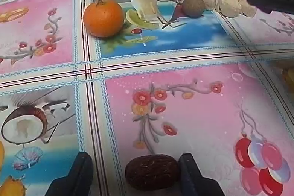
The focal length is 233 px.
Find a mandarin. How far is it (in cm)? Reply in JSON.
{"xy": [103, 18], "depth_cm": 17.9}
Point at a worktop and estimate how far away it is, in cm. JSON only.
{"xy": [175, 107], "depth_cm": 15.5}
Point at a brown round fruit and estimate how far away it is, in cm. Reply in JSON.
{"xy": [192, 6], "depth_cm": 21.1}
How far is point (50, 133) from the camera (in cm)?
14.0
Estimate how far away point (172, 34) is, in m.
0.204
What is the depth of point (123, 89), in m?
0.164
